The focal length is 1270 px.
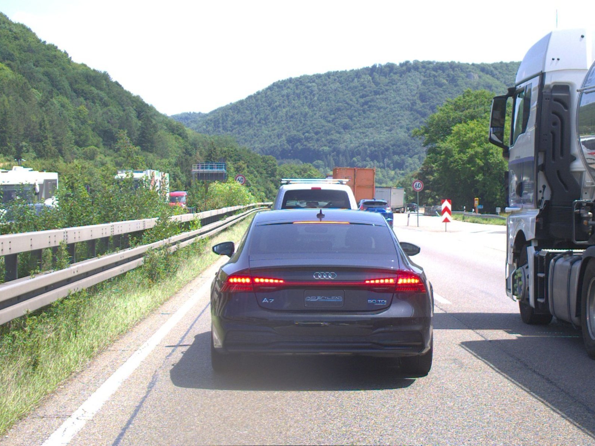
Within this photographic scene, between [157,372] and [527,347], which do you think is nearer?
[157,372]

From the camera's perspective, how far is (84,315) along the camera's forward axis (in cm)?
1241

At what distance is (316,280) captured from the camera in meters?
9.72

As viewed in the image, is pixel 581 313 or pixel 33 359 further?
pixel 581 313

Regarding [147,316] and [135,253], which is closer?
[147,316]

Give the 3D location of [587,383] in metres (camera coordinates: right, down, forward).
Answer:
(2.44, 1.34, 10.74)

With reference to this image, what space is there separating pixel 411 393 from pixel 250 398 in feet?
4.24

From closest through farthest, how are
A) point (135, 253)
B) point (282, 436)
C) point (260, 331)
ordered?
point (282, 436) < point (260, 331) < point (135, 253)

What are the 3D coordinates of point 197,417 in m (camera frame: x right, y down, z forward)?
(-0.70, 1.36, 8.93)

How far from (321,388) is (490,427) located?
1958 mm

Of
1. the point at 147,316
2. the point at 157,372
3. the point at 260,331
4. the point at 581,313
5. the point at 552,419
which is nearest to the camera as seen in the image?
the point at 552,419

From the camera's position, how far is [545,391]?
33.7 ft

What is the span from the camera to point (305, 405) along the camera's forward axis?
9503 mm

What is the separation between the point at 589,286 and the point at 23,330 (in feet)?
18.2

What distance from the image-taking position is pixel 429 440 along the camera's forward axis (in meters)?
8.15

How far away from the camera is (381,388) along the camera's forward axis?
10.2m

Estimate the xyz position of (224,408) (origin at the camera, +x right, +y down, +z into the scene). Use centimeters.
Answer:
(-53, 135, 936)

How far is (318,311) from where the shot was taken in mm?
9746

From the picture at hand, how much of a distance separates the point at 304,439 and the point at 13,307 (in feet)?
13.1

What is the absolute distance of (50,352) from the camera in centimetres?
1016

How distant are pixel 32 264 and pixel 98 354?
2342 millimetres

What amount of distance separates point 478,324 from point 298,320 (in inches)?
261

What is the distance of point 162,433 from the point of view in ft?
27.2
